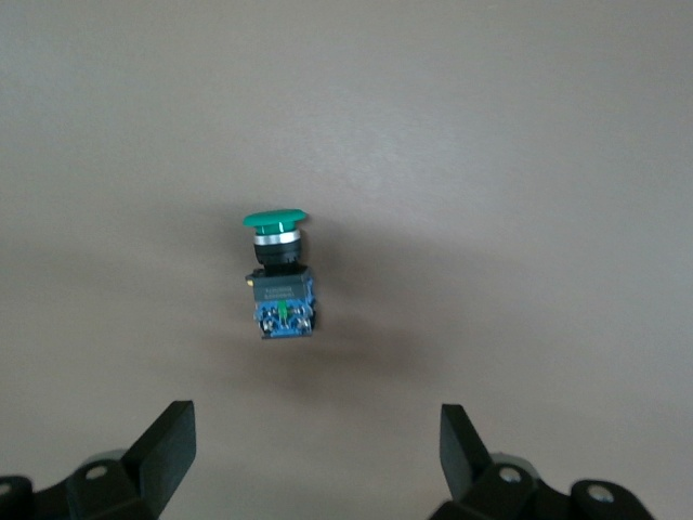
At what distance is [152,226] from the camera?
0.282 metres

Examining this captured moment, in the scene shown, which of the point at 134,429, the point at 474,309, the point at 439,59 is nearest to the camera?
the point at 439,59

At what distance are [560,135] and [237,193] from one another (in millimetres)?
212

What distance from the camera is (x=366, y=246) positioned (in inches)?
11.01

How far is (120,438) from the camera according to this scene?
12.03 inches

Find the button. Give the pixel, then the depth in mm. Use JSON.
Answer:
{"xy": [278, 276], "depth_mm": 256}

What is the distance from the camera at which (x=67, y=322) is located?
29.3 cm

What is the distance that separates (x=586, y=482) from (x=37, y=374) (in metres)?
0.347

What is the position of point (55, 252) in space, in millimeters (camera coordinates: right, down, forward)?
(-202, -6, 286)

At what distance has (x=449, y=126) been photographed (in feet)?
0.874

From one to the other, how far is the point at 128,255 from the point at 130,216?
27mm

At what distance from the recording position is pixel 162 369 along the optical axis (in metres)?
0.297

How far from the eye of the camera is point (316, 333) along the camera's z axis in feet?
0.949

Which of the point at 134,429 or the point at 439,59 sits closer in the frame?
the point at 439,59

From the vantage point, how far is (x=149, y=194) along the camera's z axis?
27.8cm

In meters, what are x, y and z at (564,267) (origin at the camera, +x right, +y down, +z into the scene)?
(0.144, 0.004, 0.278)

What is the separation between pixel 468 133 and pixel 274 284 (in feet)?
0.509

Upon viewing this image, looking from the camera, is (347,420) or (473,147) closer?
(473,147)
